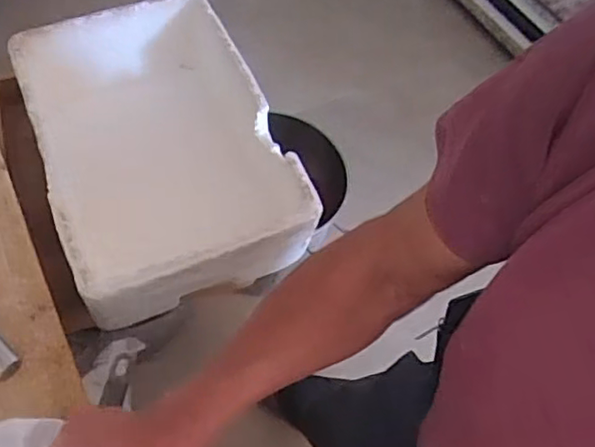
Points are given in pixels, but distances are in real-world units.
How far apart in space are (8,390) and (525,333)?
0.626 metres

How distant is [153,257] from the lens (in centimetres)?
95.7

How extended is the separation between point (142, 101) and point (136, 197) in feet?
0.593

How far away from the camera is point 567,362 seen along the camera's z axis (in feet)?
0.991

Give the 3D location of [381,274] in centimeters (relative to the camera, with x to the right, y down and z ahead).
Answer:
(6.5, 3.9, 51.4)

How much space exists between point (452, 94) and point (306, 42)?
1.723ft

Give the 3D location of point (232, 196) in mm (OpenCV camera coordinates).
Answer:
(-118, -49, 1056)

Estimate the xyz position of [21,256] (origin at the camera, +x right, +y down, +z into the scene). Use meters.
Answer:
(-0.387, 0.048, 0.799)

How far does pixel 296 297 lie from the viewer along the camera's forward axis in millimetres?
519

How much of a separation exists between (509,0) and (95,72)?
170.2 cm

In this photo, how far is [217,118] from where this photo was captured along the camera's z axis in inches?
43.17

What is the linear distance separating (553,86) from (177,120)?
0.858 metres

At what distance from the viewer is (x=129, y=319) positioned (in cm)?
90.7

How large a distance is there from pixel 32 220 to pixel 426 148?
55.32 inches

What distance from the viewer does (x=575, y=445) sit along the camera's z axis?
0.297 metres

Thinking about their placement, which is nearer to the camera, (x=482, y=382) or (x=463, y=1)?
(x=482, y=382)

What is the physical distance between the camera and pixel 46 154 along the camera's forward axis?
0.949 meters

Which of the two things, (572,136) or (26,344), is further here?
(26,344)

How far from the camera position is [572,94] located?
28.7cm

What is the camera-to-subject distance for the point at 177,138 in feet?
3.513

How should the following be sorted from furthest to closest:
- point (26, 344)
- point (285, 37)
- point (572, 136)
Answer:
point (285, 37)
point (26, 344)
point (572, 136)

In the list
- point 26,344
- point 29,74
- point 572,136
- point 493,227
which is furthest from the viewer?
point 29,74
